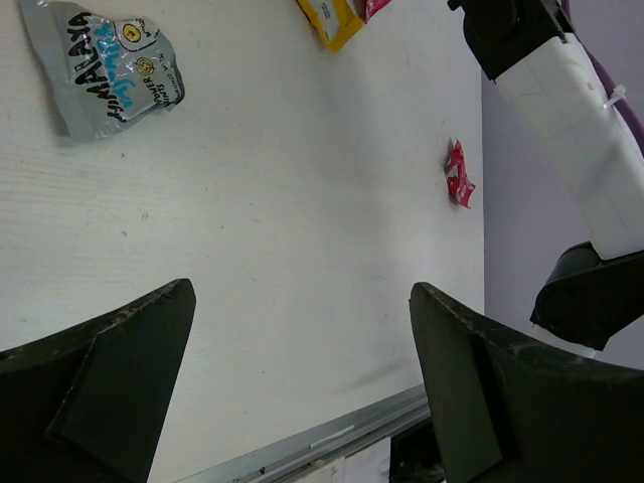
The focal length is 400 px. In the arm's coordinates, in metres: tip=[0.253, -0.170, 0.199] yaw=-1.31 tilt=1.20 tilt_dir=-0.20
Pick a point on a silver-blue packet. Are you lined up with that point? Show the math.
Silver-blue packet: at (113, 72)
Spot straight below the gripper: (109, 287)
Gap right in the image: about -0.014 m
Gap up in the image: about 0.142 m
Image right, in the arm's axes = (cos(yaw), sin(yaw)) = (cos(-1.31), sin(-1.31)) = (0.258, -0.966)
Image up, in the arm's axes = (-sin(yaw), cos(yaw)) = (0.966, 0.258)
Move = gap right * image right + gap up * image up = -0.014 * (0.258, -0.966) + 0.142 * (0.966, 0.258) = (0.134, 0.050) m
Target = tip + move = (0.253, -0.170) + (0.134, 0.050) = (0.387, -0.120) m
Distance to move = sqrt(0.134^2 + 0.050^2) = 0.143 m
Lined up (within 0.02 m)? 0.143 >= 0.02, so no
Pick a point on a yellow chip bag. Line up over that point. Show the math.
Yellow chip bag: at (334, 19)
Spot straight below the gripper: (109, 287)
Gap right in the image: about 0.192 m
Gap up in the image: about 0.279 m
Image right, in the arm's axes = (cos(yaw), sin(yaw)) = (cos(-1.31), sin(-1.31)) = (0.258, -0.966)
Image up, in the arm's axes = (-sin(yaw), cos(yaw)) = (0.966, 0.258)
Move = gap right * image right + gap up * image up = 0.192 * (0.258, -0.966) + 0.279 * (0.966, 0.258) = (0.319, -0.113) m
Target = tip + move = (0.253, -0.170) + (0.319, -0.113) = (0.572, -0.283) m
Distance to move = sqrt(0.319^2 + (-0.113)^2) = 0.338 m
Already lined up (within 0.02 m)? 0.338 >= 0.02, so no
